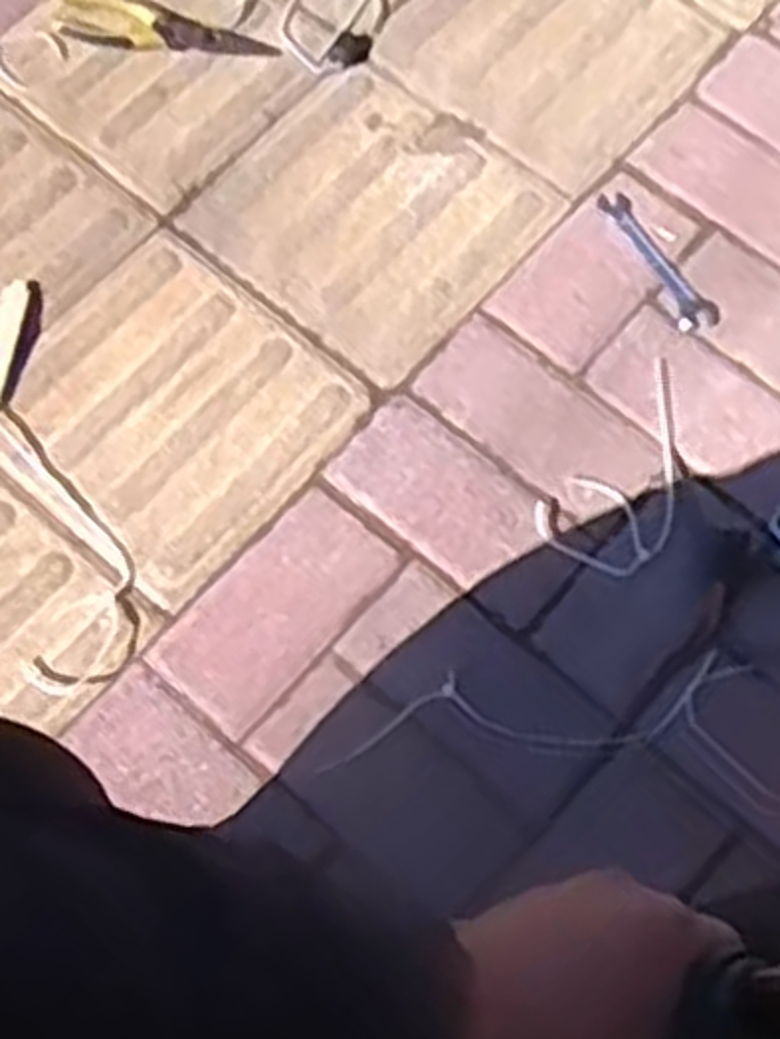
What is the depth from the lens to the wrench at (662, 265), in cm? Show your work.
Edge pixels: (599, 195), (709, 329)
Actual size across the line of sight ≈ 14.4 cm
Apparent size = √((709 − 599)² + (329 − 195)²) = 173 px
Focal length ≈ 1340 px
Depth = focal length × actual size / apparent size = 1340 × 14.4 / 173 = 111.5 cm
